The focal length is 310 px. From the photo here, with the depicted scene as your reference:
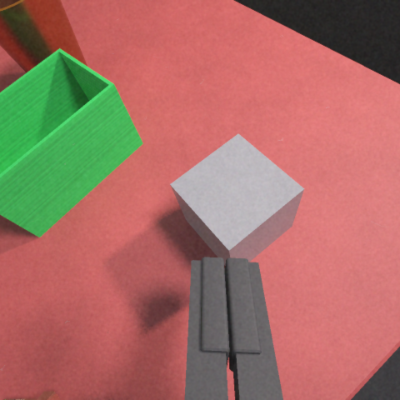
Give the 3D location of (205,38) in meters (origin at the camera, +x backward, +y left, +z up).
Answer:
(-0.290, -0.005, 0.153)

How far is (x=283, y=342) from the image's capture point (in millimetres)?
166

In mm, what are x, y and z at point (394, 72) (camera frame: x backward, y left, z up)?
(-536, -333, 220)

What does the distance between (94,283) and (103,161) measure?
8.6 centimetres

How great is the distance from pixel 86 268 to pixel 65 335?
1.61 inches

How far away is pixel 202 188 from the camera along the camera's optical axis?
16.0 centimetres

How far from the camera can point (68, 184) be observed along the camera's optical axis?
0.208 metres

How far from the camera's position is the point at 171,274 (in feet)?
0.626

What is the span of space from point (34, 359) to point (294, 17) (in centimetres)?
70.3

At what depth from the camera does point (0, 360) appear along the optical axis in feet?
0.594

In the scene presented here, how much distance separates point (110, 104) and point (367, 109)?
182 mm

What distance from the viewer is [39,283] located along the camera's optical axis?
7.88 inches

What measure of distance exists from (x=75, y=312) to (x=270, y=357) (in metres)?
0.144

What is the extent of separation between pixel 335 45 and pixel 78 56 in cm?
51.9

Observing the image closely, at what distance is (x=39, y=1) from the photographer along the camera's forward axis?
20.8 centimetres

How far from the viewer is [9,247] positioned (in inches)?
8.52

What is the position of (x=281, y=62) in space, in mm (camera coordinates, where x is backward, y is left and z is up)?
(-262, -69, 117)

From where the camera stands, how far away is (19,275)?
0.672 feet
